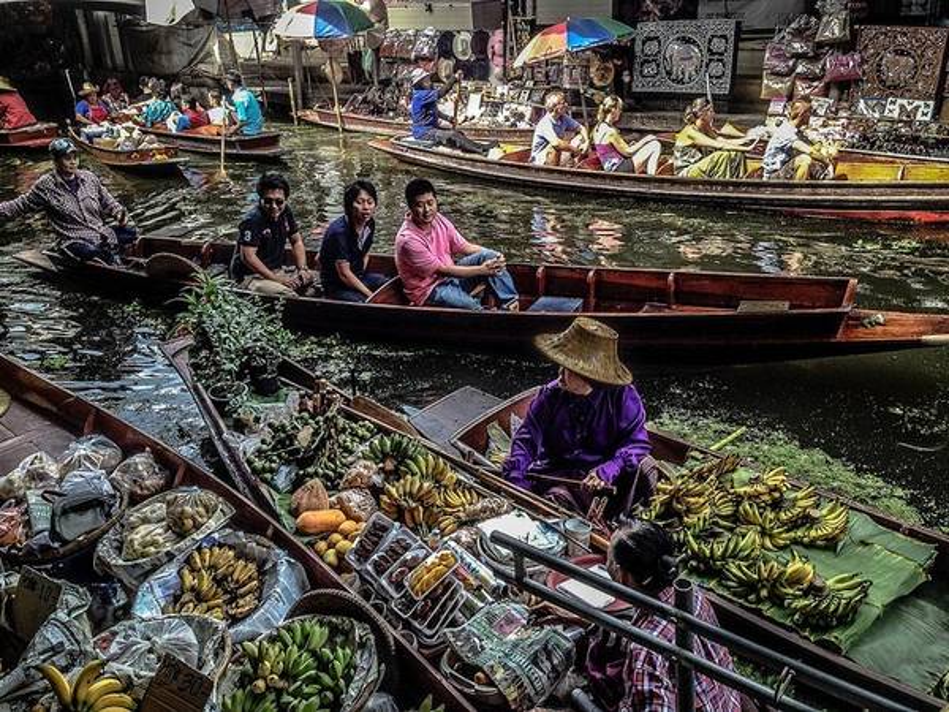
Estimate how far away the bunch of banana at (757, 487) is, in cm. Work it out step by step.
Endpoints: (733, 494), (787, 475)
True span ≈ 33.9 cm
Apparent span = √((787 - 733)² + (494 - 475)²) = 57 px
Focal length ≈ 730 px
Depth = focal length × true span / apparent span = 730 × 33.9 / 57 = 434.2 cm
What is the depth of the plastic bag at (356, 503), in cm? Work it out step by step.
Endpoints: (330, 505), (377, 505)
True span ≈ 29.9 cm
Apparent span = 377 - 330 = 47 px
Depth = focal length × true span / apparent span = 730 × 29.9 / 47 = 464.4 cm
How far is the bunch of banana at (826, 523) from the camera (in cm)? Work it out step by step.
Endpoints: (803, 545), (844, 505)
True span ≈ 32.3 cm
Apparent span = √((844 - 803)² + (545 - 505)²) = 57 px
Depth = focal length × true span / apparent span = 730 × 32.3 / 57 = 413.7 cm
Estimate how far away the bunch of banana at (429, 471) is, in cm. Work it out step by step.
Endpoints: (404, 463), (458, 477)
True span ≈ 36.3 cm
Apparent span = √((458 - 404)² + (477 - 463)²) = 56 px
Depth = focal length × true span / apparent span = 730 × 36.3 / 56 = 473.2 cm
